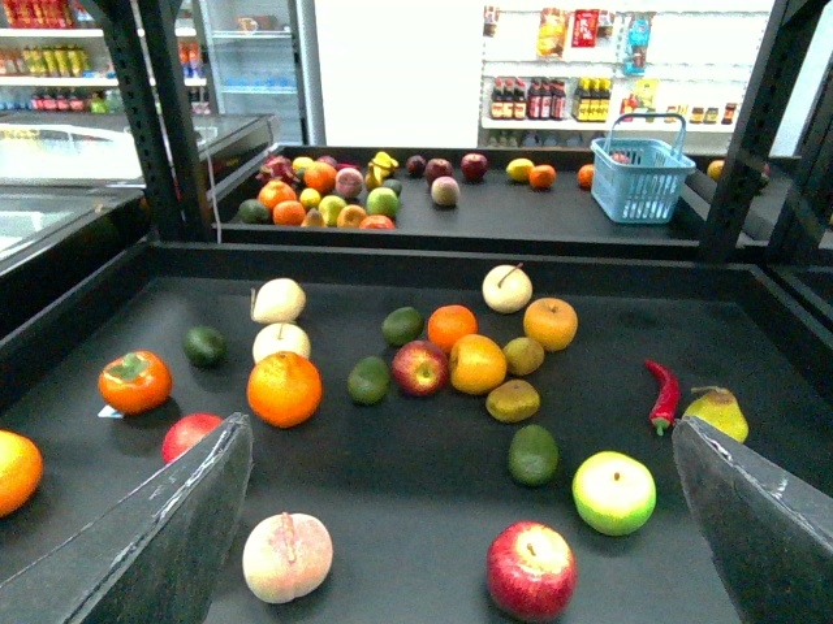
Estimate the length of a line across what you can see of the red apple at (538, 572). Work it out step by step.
True size ≈ 8.1 cm
Edge pixels: (487, 572), (577, 572)
Size in pixels = 577 - 487 = 90 px
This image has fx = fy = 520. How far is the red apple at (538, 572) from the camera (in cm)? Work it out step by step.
Depth = focal length × true size / size in pixels = 520 × 8.1 / 90 = 46.8 cm
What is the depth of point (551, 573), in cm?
45.2
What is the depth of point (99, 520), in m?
0.07
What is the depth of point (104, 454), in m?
0.66
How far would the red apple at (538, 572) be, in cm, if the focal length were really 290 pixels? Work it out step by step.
Depth = focal length × true size / size in pixels = 290 × 8.1 / 90 = 26.1 cm
